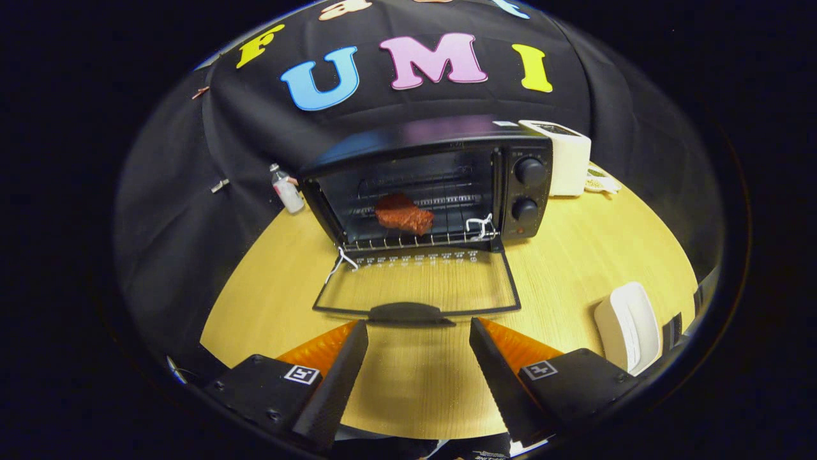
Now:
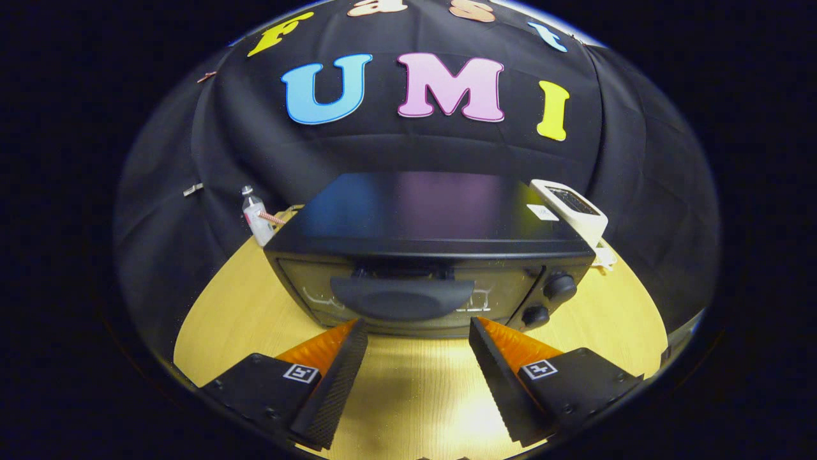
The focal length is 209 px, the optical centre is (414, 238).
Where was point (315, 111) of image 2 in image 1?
[320, 98]
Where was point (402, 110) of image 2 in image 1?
[395, 84]
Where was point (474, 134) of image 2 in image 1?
[465, 94]
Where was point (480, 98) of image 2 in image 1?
[461, 64]
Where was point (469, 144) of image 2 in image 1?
[466, 104]
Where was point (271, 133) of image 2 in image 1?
[281, 126]
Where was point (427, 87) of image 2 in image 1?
[412, 63]
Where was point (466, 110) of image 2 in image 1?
[451, 76]
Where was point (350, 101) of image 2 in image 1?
[348, 86]
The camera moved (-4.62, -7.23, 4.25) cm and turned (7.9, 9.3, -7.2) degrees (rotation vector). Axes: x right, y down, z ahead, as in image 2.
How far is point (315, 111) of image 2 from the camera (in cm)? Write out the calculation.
Match in image 1: (320, 98)
Lens distortion: too large to triangulate
Estimated depth ≈ 54.8 cm
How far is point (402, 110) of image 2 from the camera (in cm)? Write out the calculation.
Match in image 1: (395, 84)
Lens distortion: too large to triangulate
Estimated depth ≈ 58.6 cm
